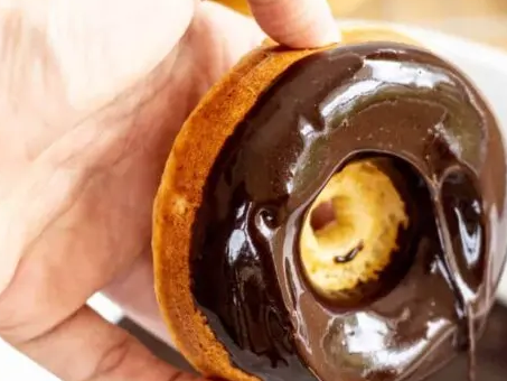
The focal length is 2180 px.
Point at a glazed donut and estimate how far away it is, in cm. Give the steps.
Location: (331, 223)
Endpoints: (221, 375), (447, 64)
Apparent span = √((447 - 221)² + (375 - 64)²) = 384 px
True span ≈ 7.5 cm
Distance from the camera = focal length × true span / apparent span = 2180 × 7.5 / 384 = 42.6 cm
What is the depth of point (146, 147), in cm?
46.6
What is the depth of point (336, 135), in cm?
41.2
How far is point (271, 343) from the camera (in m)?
0.415
